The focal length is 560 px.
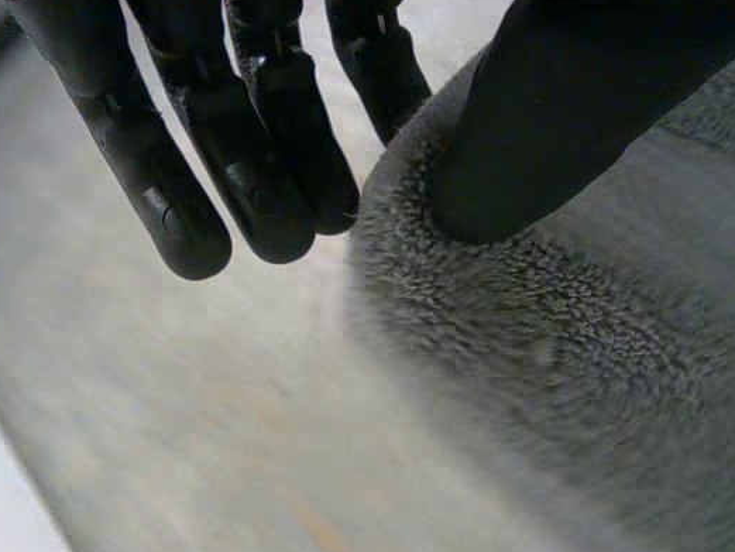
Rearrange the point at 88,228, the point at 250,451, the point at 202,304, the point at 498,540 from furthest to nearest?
1. the point at 88,228
2. the point at 202,304
3. the point at 250,451
4. the point at 498,540

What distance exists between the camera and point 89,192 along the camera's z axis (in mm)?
888

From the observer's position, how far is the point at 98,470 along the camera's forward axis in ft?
2.19

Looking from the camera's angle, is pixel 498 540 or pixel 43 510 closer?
pixel 498 540

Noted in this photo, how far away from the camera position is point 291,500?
0.58 m

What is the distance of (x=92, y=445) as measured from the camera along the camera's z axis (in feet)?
2.25

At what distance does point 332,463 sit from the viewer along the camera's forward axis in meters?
0.58

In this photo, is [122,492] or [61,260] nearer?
[122,492]

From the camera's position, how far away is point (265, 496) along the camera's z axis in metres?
0.59

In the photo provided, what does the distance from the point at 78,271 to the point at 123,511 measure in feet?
1.22

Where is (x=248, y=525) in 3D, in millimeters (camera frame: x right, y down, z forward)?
(-126, 264, 582)

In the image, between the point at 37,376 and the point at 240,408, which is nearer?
the point at 240,408

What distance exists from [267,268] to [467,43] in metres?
0.42

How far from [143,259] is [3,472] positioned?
0.32m

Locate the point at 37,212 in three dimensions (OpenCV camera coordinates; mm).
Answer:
(-560, -108, 910)

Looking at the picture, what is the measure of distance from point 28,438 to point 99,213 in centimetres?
34.7

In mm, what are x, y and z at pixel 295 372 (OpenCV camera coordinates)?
(-84, 111, 640)

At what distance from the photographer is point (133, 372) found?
2.337ft

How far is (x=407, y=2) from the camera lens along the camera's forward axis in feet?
2.76

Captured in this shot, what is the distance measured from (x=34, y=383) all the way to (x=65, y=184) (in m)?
0.35

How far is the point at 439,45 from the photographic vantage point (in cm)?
78.3

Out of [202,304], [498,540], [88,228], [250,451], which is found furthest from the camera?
[88,228]

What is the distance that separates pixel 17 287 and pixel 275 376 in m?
0.50
